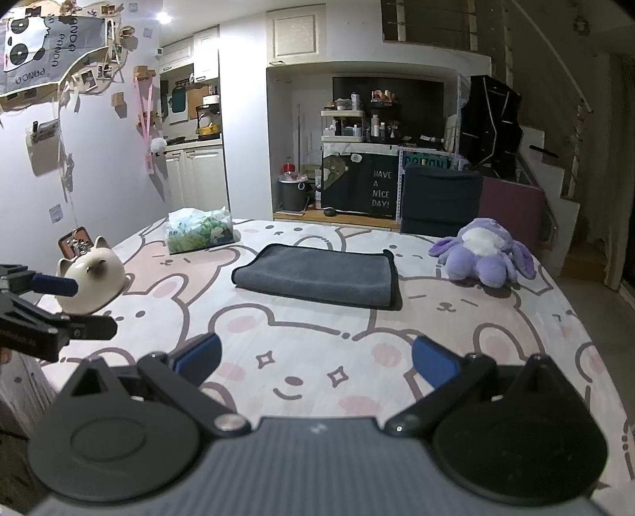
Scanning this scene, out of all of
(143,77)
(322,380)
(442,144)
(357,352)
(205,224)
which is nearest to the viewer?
(322,380)

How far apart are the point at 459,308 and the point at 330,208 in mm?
2027

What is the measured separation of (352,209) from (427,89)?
1.244 m

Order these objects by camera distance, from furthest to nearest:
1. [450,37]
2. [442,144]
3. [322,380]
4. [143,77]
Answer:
[442,144], [450,37], [143,77], [322,380]

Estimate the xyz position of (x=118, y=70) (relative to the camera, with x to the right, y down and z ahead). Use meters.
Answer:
(-0.843, -0.839, 0.810)

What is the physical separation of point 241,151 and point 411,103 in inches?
58.74

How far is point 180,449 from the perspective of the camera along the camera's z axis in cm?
4.4

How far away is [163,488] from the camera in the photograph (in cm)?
3.4

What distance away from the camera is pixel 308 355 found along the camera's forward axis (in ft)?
1.311

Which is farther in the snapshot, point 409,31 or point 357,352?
point 409,31

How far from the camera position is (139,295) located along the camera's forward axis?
20.76 inches

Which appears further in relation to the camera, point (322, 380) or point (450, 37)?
point (450, 37)

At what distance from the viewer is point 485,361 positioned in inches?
3.13

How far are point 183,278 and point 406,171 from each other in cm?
105.7

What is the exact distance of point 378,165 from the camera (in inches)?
84.26

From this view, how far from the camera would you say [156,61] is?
99.1cm

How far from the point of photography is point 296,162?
2.651m

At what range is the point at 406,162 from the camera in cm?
202.0

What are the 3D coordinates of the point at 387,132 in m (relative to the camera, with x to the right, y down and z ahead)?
(0.526, -1.040, 2.029)

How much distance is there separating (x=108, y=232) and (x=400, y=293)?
1153 mm

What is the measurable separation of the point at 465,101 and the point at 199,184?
7.806ft

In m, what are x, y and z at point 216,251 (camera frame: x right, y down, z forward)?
(-0.250, -0.044, 0.695)

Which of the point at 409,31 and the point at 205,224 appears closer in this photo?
the point at 205,224
